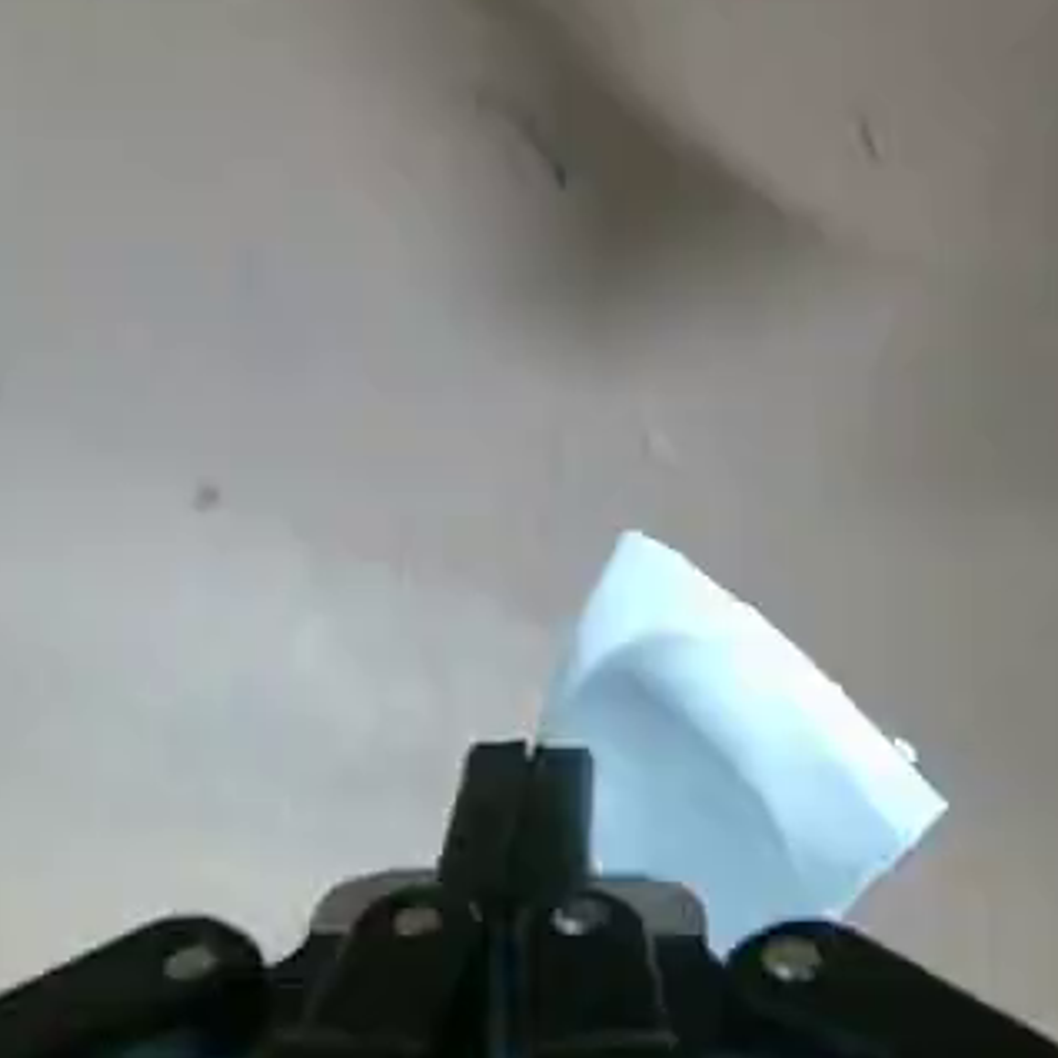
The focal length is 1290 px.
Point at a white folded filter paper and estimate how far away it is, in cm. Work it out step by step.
Pixel: (740, 743)
Edge pixels: (570, 643), (858, 900)
Span in pixels = sqrt((858 - 570)^2 + (900 - 643)^2) = 386 px
Actual span ≈ 5.2 cm
Distance = focal length * actual span / span in pixels = 1290 * 5.2 / 386 = 17.4 cm
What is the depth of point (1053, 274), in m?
0.24
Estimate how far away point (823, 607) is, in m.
0.26
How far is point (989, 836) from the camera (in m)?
0.30
